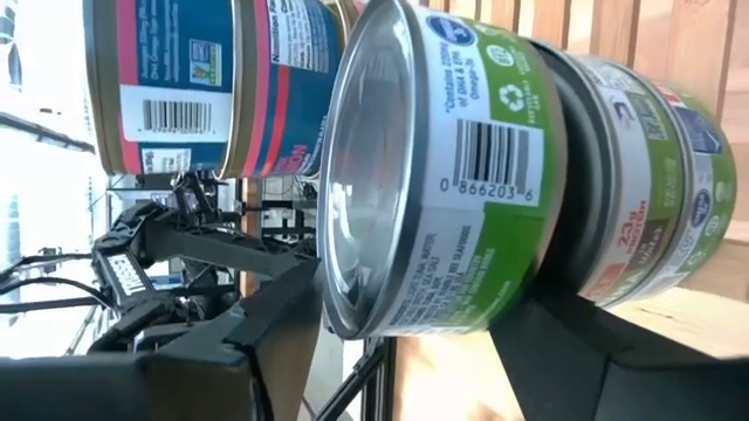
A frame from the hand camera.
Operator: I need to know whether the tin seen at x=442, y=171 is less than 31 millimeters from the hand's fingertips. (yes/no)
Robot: no
